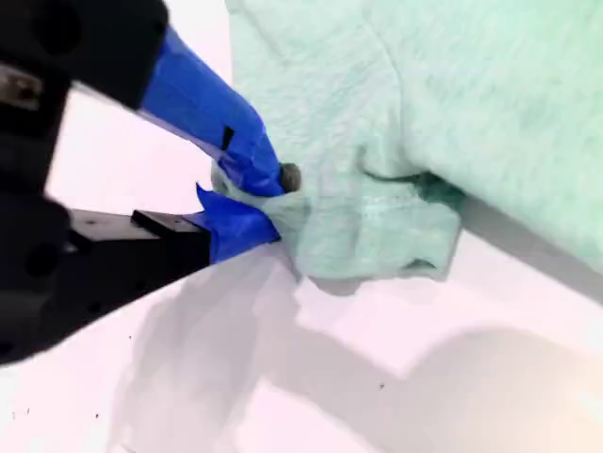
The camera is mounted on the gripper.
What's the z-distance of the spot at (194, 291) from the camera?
18.8 cm or so.
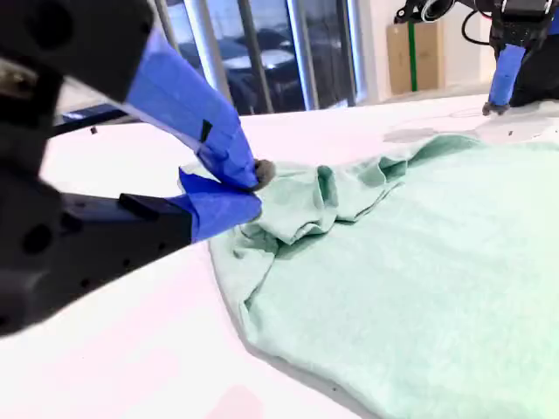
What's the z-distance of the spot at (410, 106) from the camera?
41.1 cm or so.
